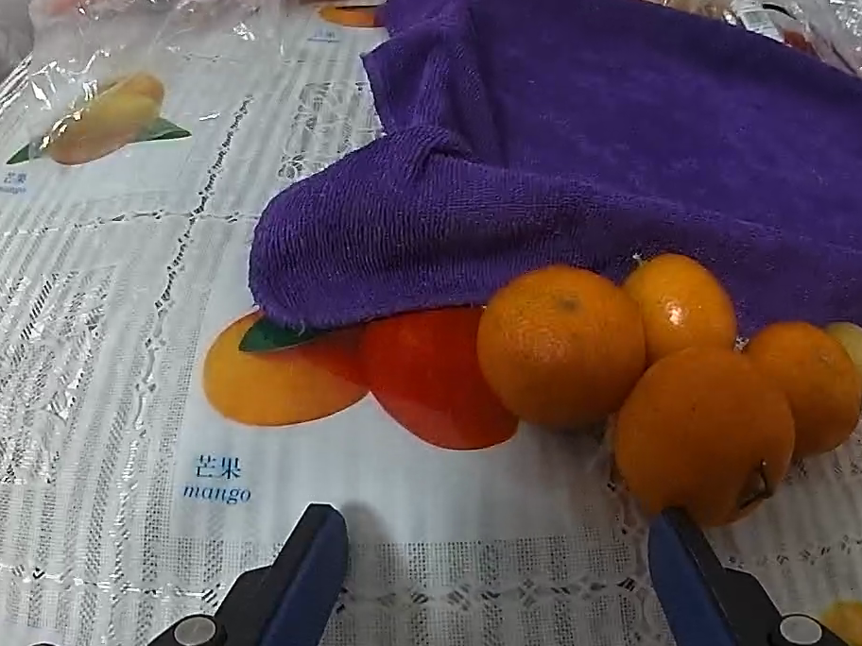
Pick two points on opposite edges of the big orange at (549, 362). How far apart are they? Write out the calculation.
Actual size ≈ 4.0 cm
Edge pixels: (517, 414), (602, 277)
Apparent size = √((602 - 517)² + (414 - 277)²) = 161 px
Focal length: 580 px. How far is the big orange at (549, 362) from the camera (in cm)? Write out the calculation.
Depth = focal length · actual size / apparent size = 580 · 4.0 / 161 = 14.4 cm
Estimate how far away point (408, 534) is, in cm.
12.5
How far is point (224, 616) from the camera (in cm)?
7.3
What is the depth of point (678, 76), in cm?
28.6
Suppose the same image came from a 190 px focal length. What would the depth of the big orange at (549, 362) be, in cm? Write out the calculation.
Depth = focal length · actual size / apparent size = 190 · 4.0 / 161 = 4.7 cm
